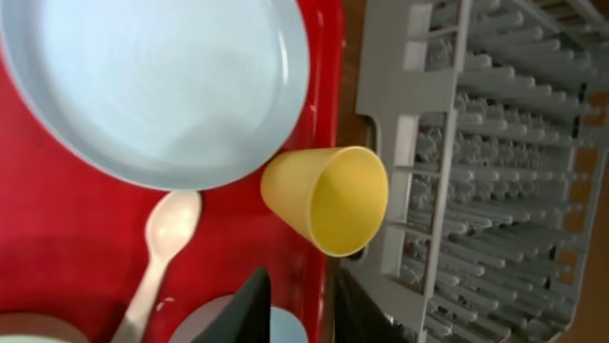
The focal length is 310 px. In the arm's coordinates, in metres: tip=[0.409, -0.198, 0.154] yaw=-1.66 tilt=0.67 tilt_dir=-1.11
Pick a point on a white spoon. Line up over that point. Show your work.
White spoon: pixel (174, 215)
Spot straight below the gripper: (185, 196)
Error right in the image ≈ -0.007 m
Error up in the image ≈ -0.013 m
Image right, in the arm's axes = (cos(yaw), sin(yaw)) = (cos(-1.66), sin(-1.66)) = (-0.089, -0.996)
Image up, in the arm's axes = (-sin(yaw), cos(yaw)) = (0.996, -0.089)
Move = error right × image right + error up × image up = -0.007 × (-0.089, -0.996) + (-0.013) × (0.996, -0.089) = (-0.012, 0.008) m
New position = tip + move = (0.409, -0.198) + (-0.012, 0.008) = (0.397, -0.190) m
Distance to move = √((-0.012)² + 0.008²) = 0.014 m
Lined up to begin with (within 0.02 m)? 0.014 < 0.02, so yes
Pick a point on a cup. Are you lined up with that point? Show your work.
Cup: pixel (324, 187)
Spot straight below the gripper: (185, 196)
Error right in the image ≈ 0.117 m
Error up in the image ≈ -0.002 m
Image right, in the arm's axes = (cos(yaw), sin(yaw)) = (cos(-1.66), sin(-1.66)) = (-0.089, -0.996)
Image up, in the arm's axes = (-sin(yaw), cos(yaw)) = (0.996, -0.089)
Move = error right × image right + error up × image up = 0.117 × (-0.089, -0.996) + (-0.002) × (0.996, -0.089) = (-0.012, -0.116) m
New position = tip + move = (0.409, -0.198) + (-0.012, -0.116) = (0.397, -0.314) m
Distance to move = √((-0.012)² + (-0.116)²) = 0.117 m
Lined up (within 0.02 m)? 0.117 ≥ 0.02, so no
